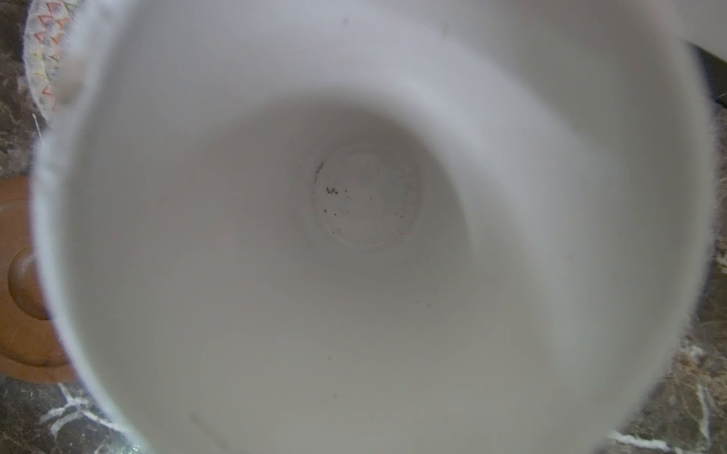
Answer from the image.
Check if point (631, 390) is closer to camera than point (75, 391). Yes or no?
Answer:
Yes
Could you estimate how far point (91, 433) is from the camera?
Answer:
Approx. 15.9 cm
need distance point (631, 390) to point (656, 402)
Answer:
Approx. 19.2 cm
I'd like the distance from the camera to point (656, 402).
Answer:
Approx. 15.1 cm
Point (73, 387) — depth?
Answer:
Approx. 15.6 cm
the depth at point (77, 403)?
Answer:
Approx. 15.7 cm
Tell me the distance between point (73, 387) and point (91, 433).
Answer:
Approx. 2.9 cm
